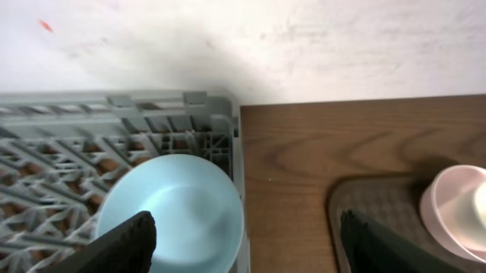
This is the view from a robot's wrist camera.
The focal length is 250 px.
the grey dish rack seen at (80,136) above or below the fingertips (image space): above
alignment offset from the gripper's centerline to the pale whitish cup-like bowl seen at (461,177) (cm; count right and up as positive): (28, -12)
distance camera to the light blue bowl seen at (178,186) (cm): 25
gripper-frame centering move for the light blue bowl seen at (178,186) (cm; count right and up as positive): (-7, -8)
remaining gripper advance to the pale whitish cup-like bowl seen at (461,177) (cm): 19
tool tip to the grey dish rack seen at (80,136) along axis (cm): 25
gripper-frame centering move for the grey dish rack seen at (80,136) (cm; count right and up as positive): (-24, -9)
